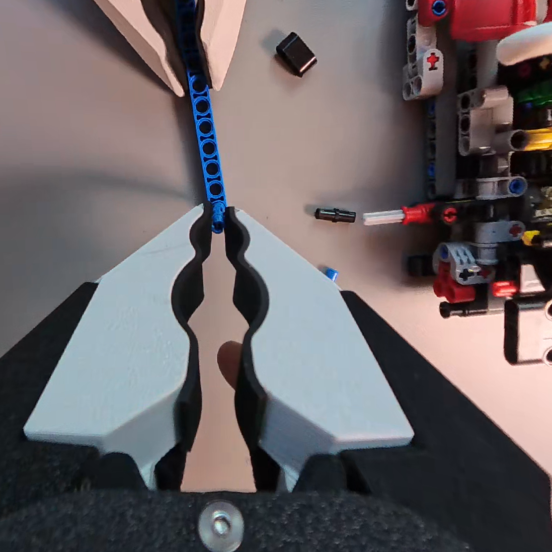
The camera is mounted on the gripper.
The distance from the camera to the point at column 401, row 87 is 16.7 cm.
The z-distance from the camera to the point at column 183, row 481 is 19.0 cm.
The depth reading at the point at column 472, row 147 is 15.8 cm.
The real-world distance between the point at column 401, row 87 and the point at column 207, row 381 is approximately 15.0 cm.
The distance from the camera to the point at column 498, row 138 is 15.5 cm.
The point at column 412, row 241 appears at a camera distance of 18.3 cm.
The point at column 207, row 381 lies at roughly 18.1 cm from the camera.
